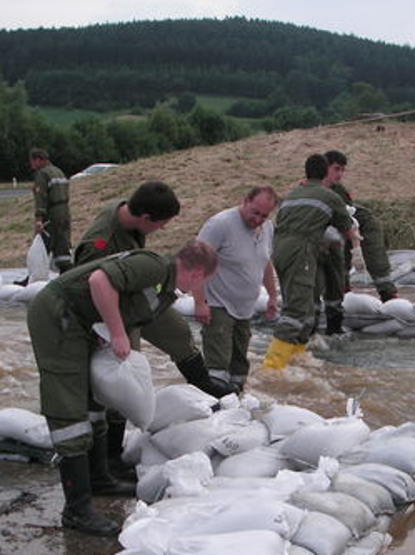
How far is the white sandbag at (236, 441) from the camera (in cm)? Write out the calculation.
Edge pixels: (211, 448), (268, 430)
Physical size ≈ 25.4 cm
Size in the image = √((268 − 211)² + (448 − 430)²) = 60 px
Focal length ≈ 940 px
Depth = focal length × physical size ÷ size in the image = 940 × 25.4 ÷ 60 = 397.9 cm
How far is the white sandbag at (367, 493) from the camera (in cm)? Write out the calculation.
Edge pixels: (335, 475), (395, 510)
Physical size ≈ 27.1 cm
Size in the image = √((395 − 335)² + (510 − 475)²) = 69 px
Depth = focal length × physical size ÷ size in the image = 940 × 27.1 ÷ 69 = 369.2 cm
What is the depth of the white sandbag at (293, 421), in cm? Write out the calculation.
Edge pixels: (270, 441), (322, 417)
Physical size ≈ 25.8 cm
Size in the image = √((322 − 270)² + (441 − 417)²) = 57 px
Depth = focal length × physical size ÷ size in the image = 940 × 25.8 ÷ 57 = 425.5 cm
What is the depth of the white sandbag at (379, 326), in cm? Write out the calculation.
Edge pixels: (360, 330), (404, 326)
Physical size ≈ 35.0 cm
Size in the image = √((404 − 360)² + (330 − 326)²) = 44 px
Depth = focal length × physical size ÷ size in the image = 940 × 35.0 ÷ 44 = 747.7 cm
